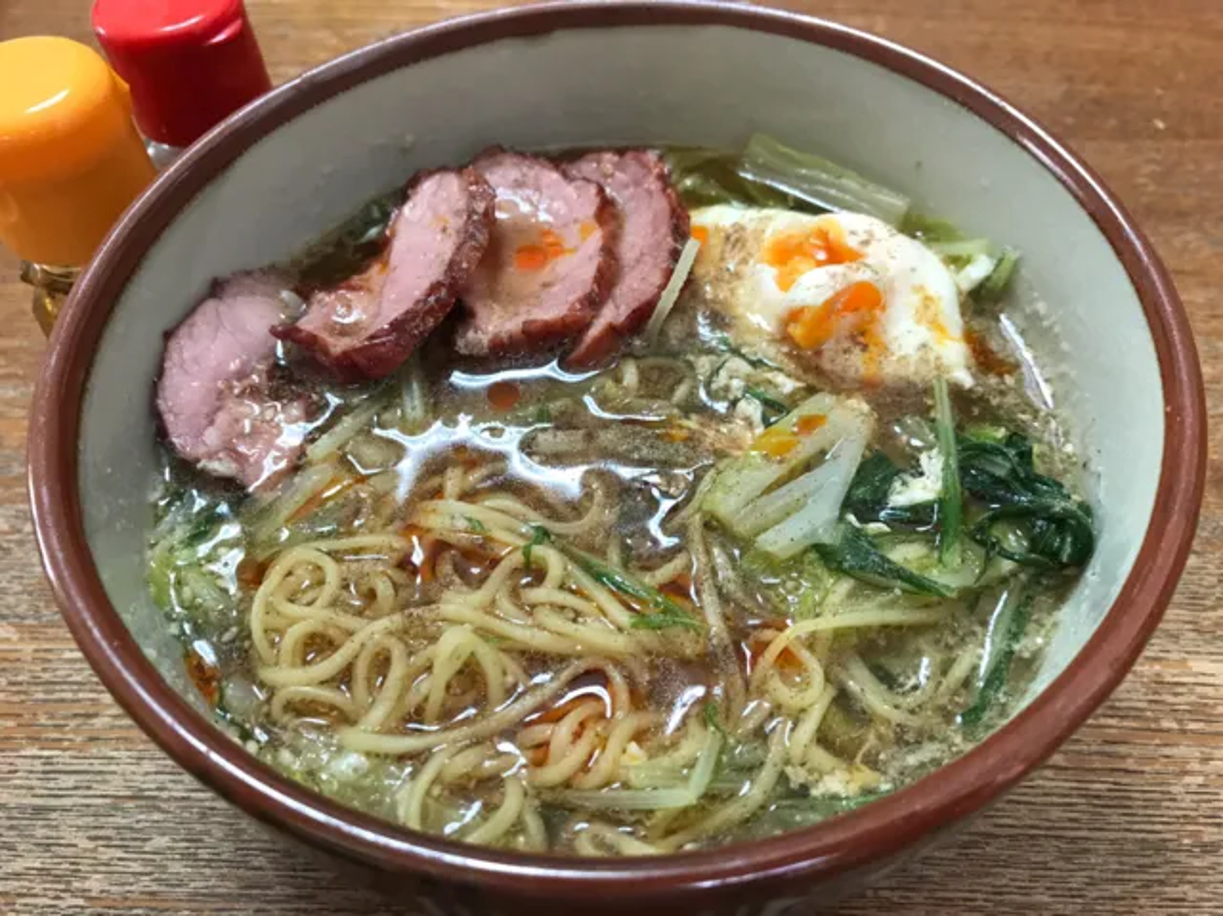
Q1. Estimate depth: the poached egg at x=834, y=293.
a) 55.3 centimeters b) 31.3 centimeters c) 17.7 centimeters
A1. b

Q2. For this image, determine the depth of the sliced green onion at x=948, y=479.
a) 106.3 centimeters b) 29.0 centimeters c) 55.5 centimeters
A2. b

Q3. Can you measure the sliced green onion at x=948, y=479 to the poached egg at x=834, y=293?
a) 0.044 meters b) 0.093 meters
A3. a

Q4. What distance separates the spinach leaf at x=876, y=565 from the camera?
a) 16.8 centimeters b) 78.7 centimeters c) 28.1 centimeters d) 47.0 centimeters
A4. c

